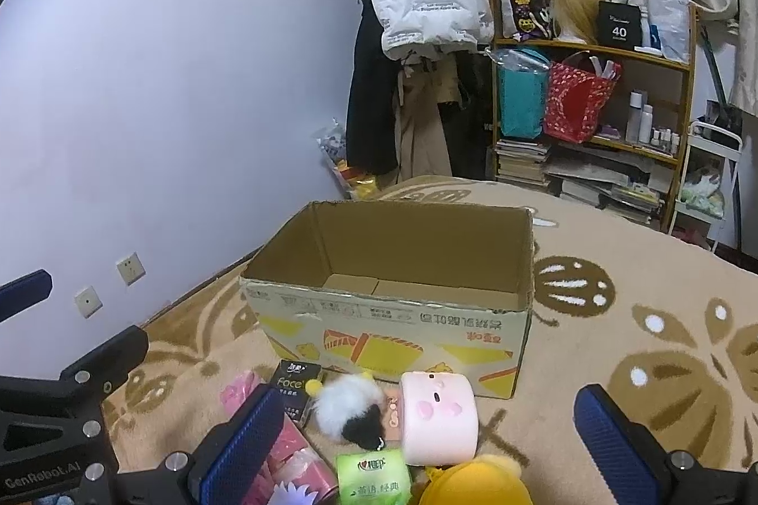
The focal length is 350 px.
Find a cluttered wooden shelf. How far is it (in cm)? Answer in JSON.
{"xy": [592, 101], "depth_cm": 87.3}
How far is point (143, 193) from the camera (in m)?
0.81
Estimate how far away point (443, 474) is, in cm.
19.9
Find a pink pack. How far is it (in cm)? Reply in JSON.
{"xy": [285, 453], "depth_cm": 23.1}
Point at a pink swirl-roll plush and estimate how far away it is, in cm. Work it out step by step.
Location: (439, 416)
Edges: (399, 418), (478, 418)
Size in pixels = 478 - 399 = 79 px
Physical size: about 5.4 cm
Distance = focal length * physical size / size in pixels = 350 * 5.4 / 79 = 23.9 cm
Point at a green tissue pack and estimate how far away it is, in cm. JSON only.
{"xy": [371, 491], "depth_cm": 20.8}
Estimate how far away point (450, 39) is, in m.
0.78
